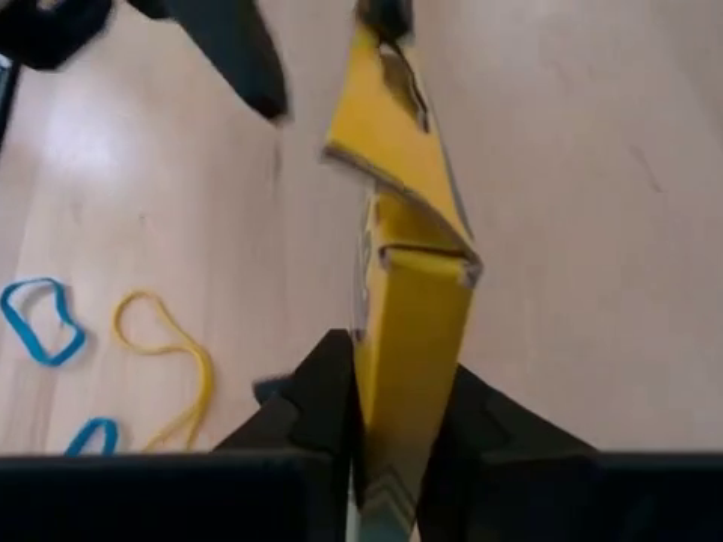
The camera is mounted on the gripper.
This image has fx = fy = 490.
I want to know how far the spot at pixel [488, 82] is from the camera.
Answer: Maybe 246mm.
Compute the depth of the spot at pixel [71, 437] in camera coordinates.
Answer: 241mm or so.
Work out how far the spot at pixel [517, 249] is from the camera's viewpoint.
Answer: Around 211mm.
